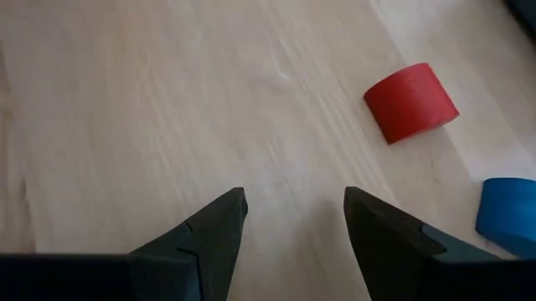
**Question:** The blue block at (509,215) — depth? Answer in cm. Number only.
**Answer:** 11.9

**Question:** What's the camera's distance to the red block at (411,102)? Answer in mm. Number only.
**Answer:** 124

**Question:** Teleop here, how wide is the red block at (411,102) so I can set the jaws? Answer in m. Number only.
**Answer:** 0.034

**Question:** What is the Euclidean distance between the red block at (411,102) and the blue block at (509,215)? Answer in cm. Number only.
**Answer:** 6.6

